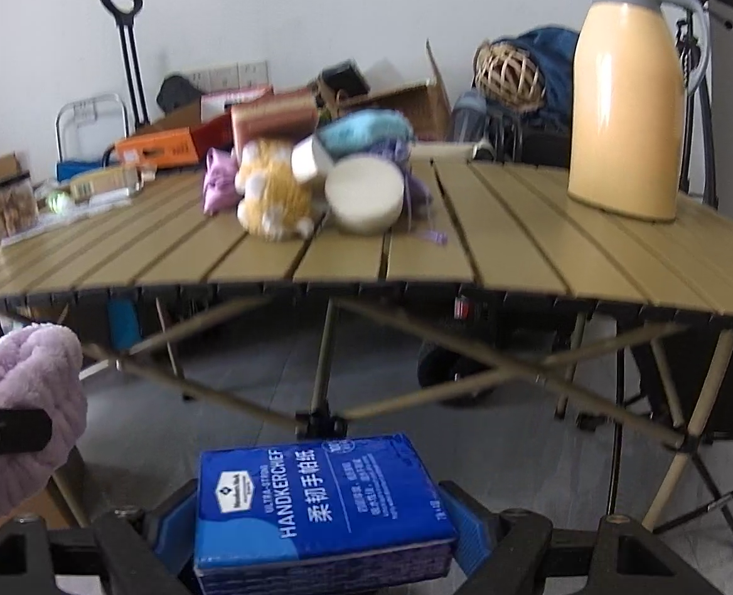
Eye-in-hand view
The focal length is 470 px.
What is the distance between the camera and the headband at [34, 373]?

approx. 0.169 metres

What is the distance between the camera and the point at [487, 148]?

approx. 0.803 metres

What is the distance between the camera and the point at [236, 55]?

approx. 1.223 metres

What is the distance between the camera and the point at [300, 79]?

approx. 1.250 metres

